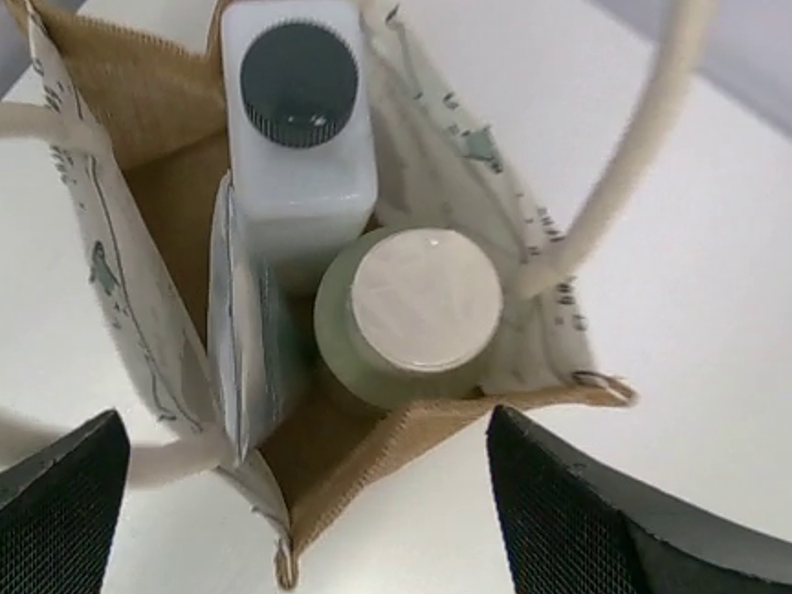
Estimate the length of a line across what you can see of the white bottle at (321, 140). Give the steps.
Physical size ≈ 4.6 cm
Edge pixels: (229, 150), (372, 136)
Apparent size = √((372 - 229)² + (150 - 136)²) = 144 px
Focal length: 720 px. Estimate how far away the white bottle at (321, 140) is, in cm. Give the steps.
Distance = focal length · physical size / apparent size = 720 · 4.6 / 144 = 23.0 cm
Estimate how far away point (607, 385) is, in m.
0.229
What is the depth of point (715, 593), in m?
0.065
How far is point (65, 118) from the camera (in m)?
0.233
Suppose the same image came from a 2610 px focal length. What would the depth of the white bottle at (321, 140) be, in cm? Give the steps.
Distance = focal length · physical size / apparent size = 2610 · 4.6 / 144 = 83.4 cm
